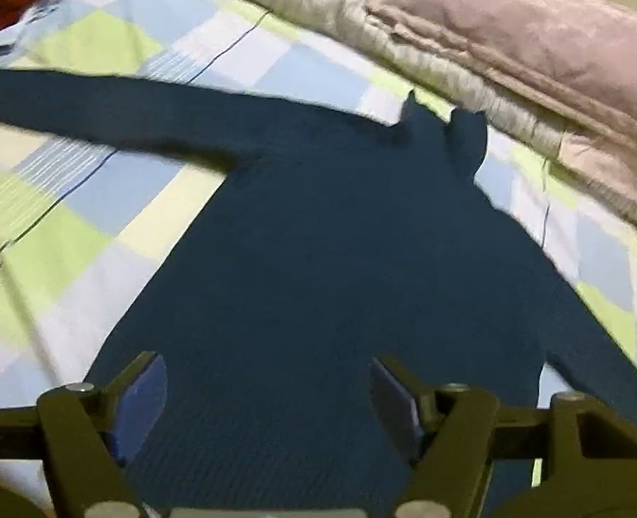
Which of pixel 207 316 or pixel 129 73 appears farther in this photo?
pixel 129 73

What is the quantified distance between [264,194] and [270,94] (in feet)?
0.67

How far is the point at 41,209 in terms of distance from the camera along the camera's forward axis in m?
0.50

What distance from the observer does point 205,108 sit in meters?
0.66

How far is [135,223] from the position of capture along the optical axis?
1.751ft

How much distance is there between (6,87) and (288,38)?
47.6 cm

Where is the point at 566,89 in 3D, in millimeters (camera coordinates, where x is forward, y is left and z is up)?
(849, -448, 297)

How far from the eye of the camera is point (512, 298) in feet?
2.21

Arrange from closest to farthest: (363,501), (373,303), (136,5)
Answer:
(363,501) → (373,303) → (136,5)

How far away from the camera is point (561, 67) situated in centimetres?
84.2

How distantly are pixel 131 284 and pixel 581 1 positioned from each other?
1.02 m

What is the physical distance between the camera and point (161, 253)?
527mm

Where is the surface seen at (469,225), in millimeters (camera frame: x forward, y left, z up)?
(723, -210, 45)

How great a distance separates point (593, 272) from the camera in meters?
0.80

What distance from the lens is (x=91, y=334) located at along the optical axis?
0.45 meters

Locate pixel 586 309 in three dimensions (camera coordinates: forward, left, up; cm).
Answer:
(72.5, -40.0, -7.7)

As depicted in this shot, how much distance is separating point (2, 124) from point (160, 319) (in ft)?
1.02

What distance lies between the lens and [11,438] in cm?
8.1

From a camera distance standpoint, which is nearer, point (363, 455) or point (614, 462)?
point (614, 462)

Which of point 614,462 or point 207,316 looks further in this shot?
point 207,316

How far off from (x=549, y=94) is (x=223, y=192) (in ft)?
2.06

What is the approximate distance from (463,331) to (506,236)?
20.3cm

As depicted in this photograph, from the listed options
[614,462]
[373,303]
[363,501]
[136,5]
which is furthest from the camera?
[136,5]
